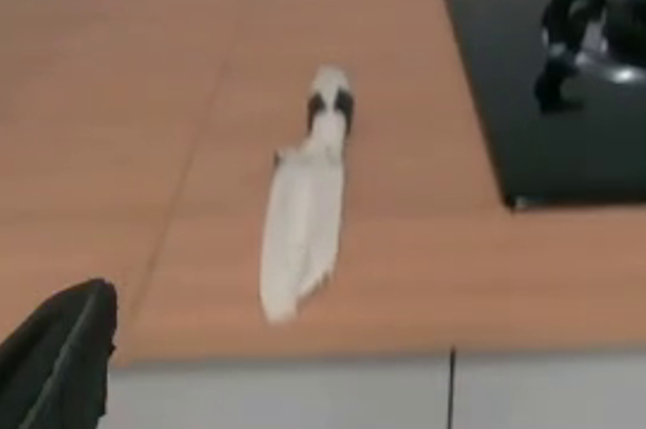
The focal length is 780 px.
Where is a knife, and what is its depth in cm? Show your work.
Position in the image: (306, 213)
Opposite edges: (270, 190), (344, 199)
Apparent size = sqrt((344 - 270)^2 + (199 - 190)^2) = 75 px
Actual size ≈ 4.2 cm
Distance = focal length * actual size / apparent size = 780 * 4.2 / 75 = 43.7 cm
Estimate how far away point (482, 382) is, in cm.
41.2
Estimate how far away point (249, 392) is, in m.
0.42
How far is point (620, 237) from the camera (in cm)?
41.5
